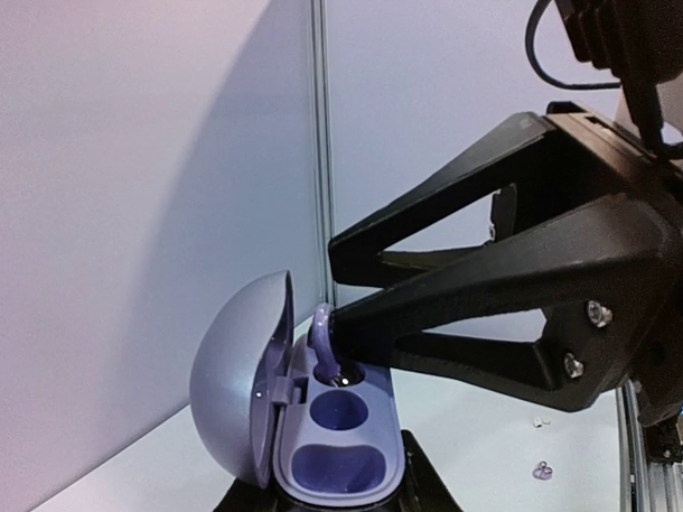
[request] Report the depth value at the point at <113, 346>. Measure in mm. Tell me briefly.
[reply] The point at <113, 346> sits 472 mm from the camera.
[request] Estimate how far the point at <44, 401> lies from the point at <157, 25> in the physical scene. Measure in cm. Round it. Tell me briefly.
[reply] As the crow flies, the point at <157, 25> to the point at <44, 401> is 55 cm.
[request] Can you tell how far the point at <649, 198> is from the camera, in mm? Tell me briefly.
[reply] The camera sees the point at <649, 198> at a depth of 63 mm.
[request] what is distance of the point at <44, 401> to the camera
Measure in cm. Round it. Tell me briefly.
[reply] In this image, the depth of the point at <44, 401> is roughly 37 cm.
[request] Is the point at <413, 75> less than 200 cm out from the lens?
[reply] Yes.
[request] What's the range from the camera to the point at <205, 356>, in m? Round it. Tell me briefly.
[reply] The point at <205, 356> has a depth from the camera of 0.07 m.
